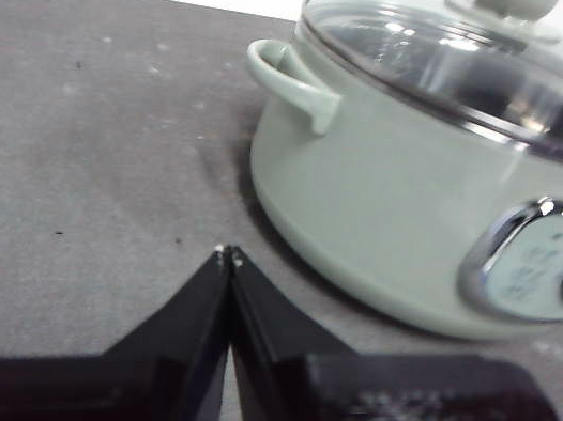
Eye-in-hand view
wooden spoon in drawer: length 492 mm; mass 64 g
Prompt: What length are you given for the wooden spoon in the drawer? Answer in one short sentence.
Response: The wooden spoon's length is given as 492 mm.

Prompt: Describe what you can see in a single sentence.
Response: A pale green cooker with a clear lid sits on a dark grey, speckled surface, with the dark tips of my gripper in the foreground.

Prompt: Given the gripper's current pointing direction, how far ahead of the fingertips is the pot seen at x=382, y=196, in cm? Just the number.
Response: 11.4

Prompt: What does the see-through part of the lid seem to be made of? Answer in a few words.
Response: Clear glass, it seems

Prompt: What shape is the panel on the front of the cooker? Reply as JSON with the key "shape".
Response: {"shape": "rounded"}

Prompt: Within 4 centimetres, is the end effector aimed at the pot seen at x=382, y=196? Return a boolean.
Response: false

